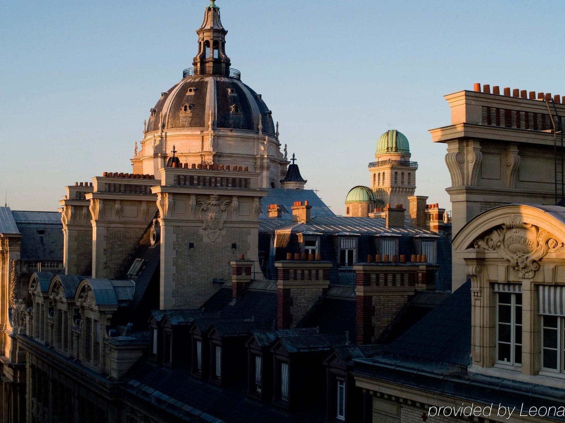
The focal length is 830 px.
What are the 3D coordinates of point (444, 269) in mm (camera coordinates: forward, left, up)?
(42774, -8386, -3026)

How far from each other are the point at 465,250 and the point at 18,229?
4962 cm

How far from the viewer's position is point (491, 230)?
49.9 feet

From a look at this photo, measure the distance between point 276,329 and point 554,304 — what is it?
13239mm

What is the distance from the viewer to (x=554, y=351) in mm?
14318

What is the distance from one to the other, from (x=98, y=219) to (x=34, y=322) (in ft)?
27.4

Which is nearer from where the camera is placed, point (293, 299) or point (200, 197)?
point (293, 299)

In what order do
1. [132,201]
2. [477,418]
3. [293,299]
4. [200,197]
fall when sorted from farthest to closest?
[132,201] > [200,197] > [293,299] > [477,418]

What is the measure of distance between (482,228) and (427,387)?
3176 mm

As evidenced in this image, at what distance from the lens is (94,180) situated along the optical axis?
140 ft

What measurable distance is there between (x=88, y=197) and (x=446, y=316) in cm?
2798

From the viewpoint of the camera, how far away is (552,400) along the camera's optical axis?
43.4ft

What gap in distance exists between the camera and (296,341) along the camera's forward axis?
21.6 meters

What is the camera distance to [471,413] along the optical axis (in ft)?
48.1

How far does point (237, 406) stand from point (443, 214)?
85.7 ft

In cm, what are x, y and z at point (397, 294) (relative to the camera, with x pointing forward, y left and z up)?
(2302, -321, -233)

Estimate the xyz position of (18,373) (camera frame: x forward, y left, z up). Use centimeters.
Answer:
(5248, 1675, -1033)

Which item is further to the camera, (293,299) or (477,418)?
(293,299)

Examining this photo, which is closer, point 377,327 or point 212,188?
point 377,327

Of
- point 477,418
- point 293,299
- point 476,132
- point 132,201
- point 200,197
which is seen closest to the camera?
point 477,418

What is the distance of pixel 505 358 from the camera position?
1530 centimetres

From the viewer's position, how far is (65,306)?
39.1m

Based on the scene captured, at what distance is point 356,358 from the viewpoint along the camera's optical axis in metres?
17.8
